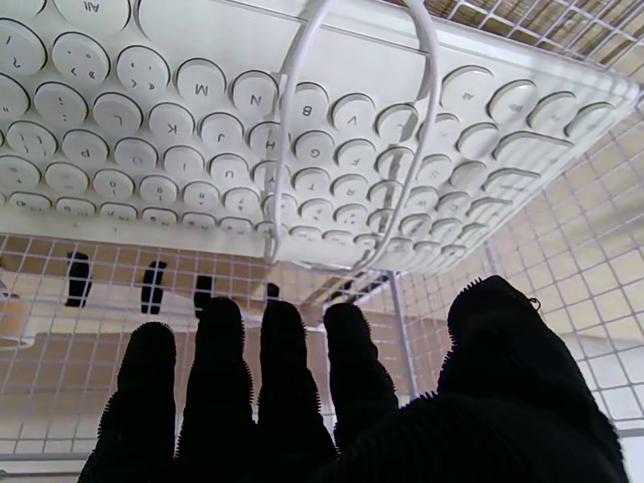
Input: Need depth of the spot at pixel (41, 296) from the camera.
A) 20.5 centimetres
B) 34.7 centimetres
Output: B
Input: Distance, the spot at pixel (596, 88) to the spot at pixel (120, 111)?
A) 25.9 centimetres
B) 17.8 centimetres
C) 12.2 centimetres
D) 37.7 centimetres
Output: B
Input: Estimate, in the real 3D scene, the distance from the spot at pixel (41, 296) to the spot at pixel (428, 60).
A) 72.1 centimetres
B) 40.0 centimetres
C) 22.1 centimetres
Output: B
Input: depth of the spot at pixel (320, 189)
A) 17.0 centimetres
B) 24.7 centimetres
C) 36.0 centimetres
D) 11.7 centimetres
Output: A
